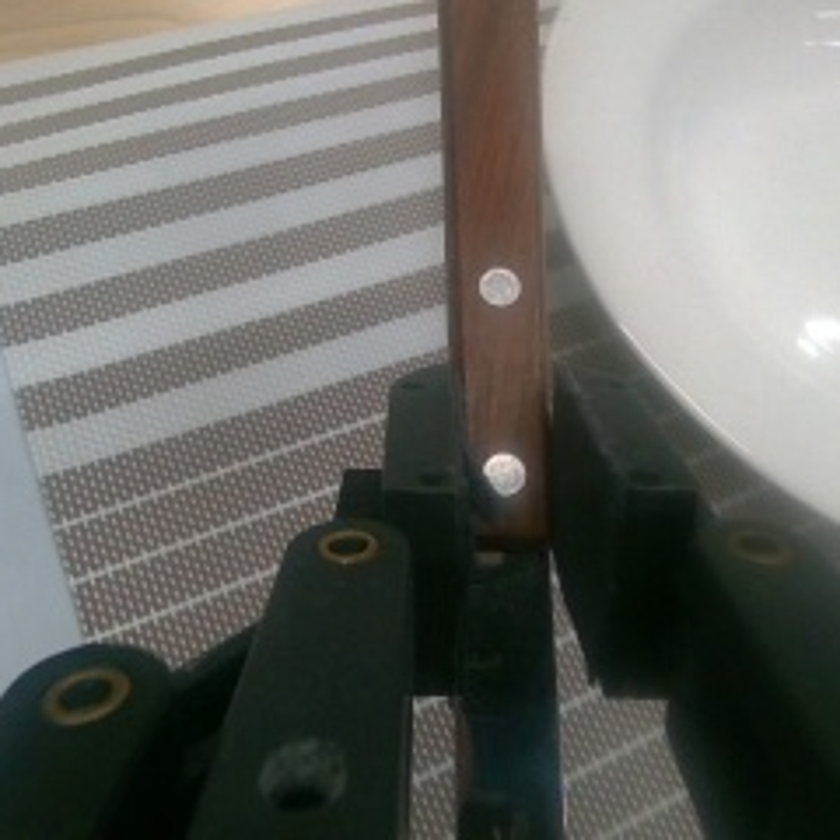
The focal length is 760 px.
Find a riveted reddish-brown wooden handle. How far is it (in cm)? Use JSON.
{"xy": [495, 264], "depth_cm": 10.1}
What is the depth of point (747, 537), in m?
0.076
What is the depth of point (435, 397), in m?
0.098
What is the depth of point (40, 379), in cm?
17.7
